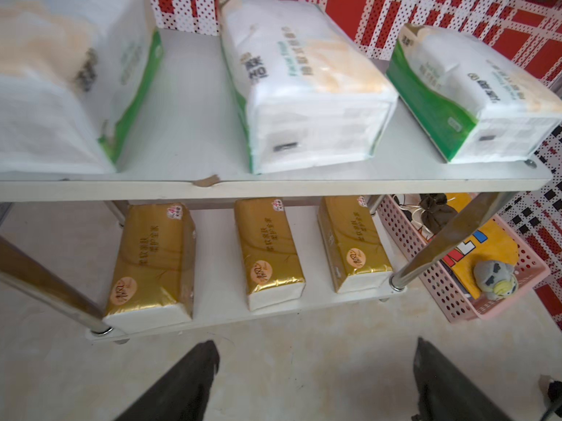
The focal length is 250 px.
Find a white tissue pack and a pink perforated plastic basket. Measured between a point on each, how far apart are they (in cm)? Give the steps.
White tissue pack: pixel (486, 111), depth ~ 17.2 cm
Pink perforated plastic basket: pixel (531, 270), depth ~ 55.5 cm
Difference in the image plane ~ 42.1 cm
Depth difference = 55.5 - 17.2 = 38.3 cm
Distance = sqrt(difference in the image plane**2 + depth difference**2) = sqrt(42.1**2 + 38.3**2) = 56.9 cm
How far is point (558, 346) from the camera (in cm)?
52.9
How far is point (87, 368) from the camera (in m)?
0.356
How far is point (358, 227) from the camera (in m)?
0.420
